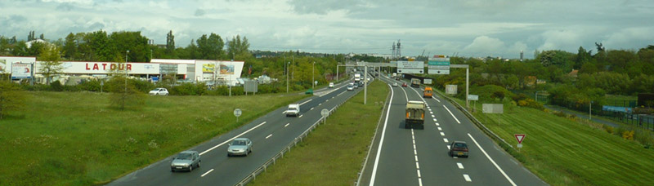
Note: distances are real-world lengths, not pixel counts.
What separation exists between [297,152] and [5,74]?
47575 mm

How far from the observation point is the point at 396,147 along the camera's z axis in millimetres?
39906

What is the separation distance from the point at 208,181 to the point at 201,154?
10.0m

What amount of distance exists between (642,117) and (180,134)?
66072mm

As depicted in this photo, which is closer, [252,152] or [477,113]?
[252,152]

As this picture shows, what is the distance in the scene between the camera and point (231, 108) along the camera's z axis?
67.8 meters

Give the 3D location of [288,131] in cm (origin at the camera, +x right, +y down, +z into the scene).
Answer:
(-381, 389, 4903)

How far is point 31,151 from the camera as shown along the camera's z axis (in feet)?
111

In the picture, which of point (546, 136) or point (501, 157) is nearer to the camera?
point (501, 157)

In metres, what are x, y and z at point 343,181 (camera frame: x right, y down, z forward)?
(0.88, 4.67, 25.78)

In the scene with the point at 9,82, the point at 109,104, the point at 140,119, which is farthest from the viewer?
the point at 109,104

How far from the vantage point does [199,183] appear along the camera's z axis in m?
26.5

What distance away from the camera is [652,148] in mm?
51531

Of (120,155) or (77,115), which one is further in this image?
(77,115)

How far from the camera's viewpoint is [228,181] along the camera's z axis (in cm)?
2705

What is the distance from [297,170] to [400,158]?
835 centimetres

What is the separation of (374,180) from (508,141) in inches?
943

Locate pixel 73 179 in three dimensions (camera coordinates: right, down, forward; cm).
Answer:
(-1438, 495, 2781)

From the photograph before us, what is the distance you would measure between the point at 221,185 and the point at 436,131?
2962 centimetres

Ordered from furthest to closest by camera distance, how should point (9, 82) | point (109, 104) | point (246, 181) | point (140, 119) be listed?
1. point (109, 104)
2. point (140, 119)
3. point (9, 82)
4. point (246, 181)

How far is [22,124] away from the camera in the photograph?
4262cm

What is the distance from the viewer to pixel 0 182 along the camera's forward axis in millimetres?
26938

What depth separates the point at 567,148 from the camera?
47.2m
